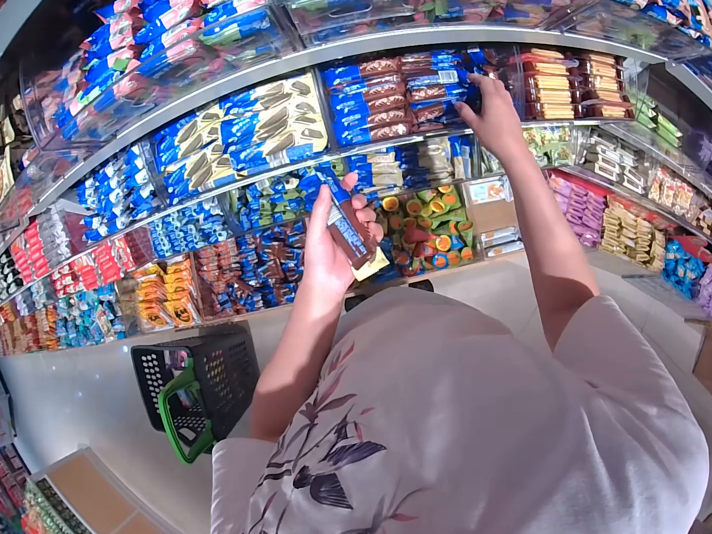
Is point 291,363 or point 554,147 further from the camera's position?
point 554,147

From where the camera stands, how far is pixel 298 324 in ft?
1.215

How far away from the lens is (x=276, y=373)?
0.364 meters

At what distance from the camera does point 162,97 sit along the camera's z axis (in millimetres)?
259

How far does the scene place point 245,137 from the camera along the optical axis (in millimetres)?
393

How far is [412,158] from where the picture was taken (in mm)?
678

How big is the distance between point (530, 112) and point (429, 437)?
1.551 ft

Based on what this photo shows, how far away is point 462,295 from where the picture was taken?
4.401ft

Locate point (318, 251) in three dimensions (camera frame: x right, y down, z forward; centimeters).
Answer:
(-4.4, -1.8, 35.8)

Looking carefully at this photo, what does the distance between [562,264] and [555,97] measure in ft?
0.990

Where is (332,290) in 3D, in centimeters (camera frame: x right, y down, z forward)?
(-2.8, 2.8, 37.0)

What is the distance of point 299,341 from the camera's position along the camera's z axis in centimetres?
36.5

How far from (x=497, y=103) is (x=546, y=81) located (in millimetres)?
155

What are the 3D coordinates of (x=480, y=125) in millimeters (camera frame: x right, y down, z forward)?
(159, -185, 348)

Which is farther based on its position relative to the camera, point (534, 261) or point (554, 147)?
point (554, 147)

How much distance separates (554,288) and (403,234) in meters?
0.629

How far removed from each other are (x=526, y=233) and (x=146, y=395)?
142.2cm

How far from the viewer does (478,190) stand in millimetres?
885

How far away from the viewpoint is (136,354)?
1.038 meters

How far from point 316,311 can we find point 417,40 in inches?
15.13
